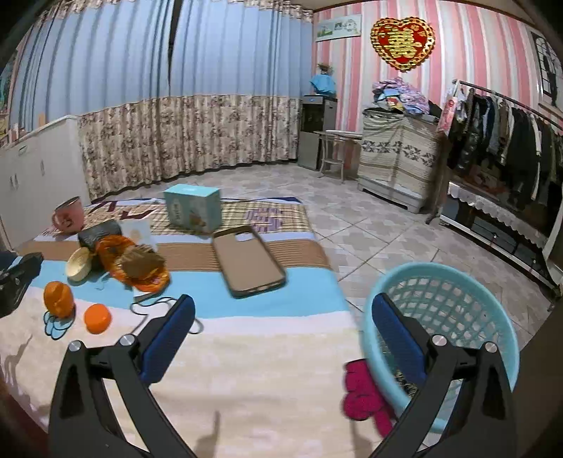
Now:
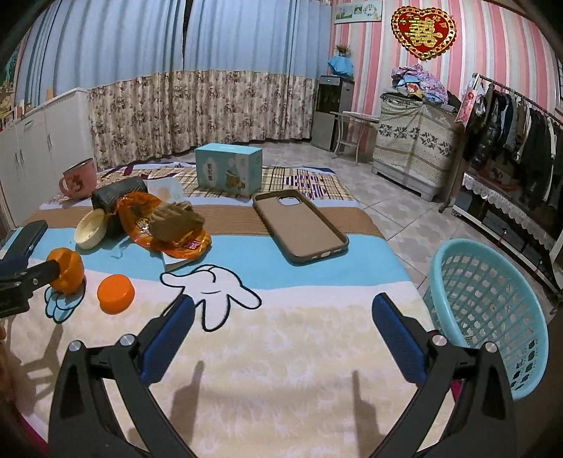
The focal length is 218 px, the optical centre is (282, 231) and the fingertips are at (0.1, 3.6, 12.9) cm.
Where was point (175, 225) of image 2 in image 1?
[141, 264]
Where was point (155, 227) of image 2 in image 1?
[126, 266]
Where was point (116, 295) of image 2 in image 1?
[98, 319]
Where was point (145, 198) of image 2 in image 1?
[120, 240]
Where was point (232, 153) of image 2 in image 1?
[192, 196]
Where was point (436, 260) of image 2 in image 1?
[377, 288]
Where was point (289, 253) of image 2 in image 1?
[230, 288]
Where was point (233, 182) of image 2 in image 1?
[196, 221]
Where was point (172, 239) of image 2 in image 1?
[140, 276]
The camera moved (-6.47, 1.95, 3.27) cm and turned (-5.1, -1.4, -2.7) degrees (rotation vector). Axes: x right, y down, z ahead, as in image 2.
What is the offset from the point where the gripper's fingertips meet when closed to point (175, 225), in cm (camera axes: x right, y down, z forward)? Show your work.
Match in image 1: (141, 264)
Lens distortion: too large to triangulate
Depth ~ 20.5 cm
Right of the camera ~ -11.0 cm
Down from the camera ~ -0.6 cm
From the fingertips = (right, down, depth) - fingertips = (-11.0, -0.6, 20.5) - (0.1, 3.6, 12.9) = (-11.1, -4.2, 7.6) cm
Between the fingers? no
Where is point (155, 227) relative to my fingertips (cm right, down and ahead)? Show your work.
Match in image 1: (126, 266)
Lens distortion: too large to triangulate
Depth ~ 19.8 cm
Right of the camera ~ -13.1 cm
Down from the camera ~ -0.4 cm
From the fingertips = (right, down, depth) - fingertips = (-13.1, -0.4, 19.8) - (0.1, 3.6, 12.9) = (-13.2, -4.0, 6.9) cm
Between the fingers? no
